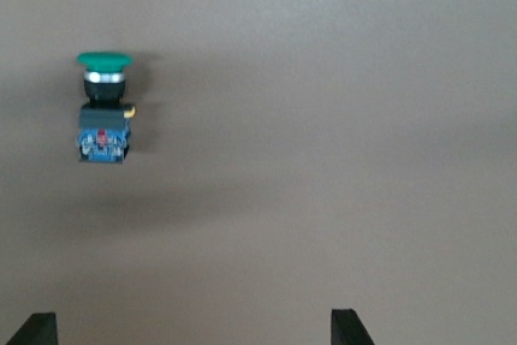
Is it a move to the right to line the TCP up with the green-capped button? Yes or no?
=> No
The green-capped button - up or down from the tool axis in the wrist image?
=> Up
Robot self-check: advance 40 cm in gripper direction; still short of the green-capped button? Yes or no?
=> No
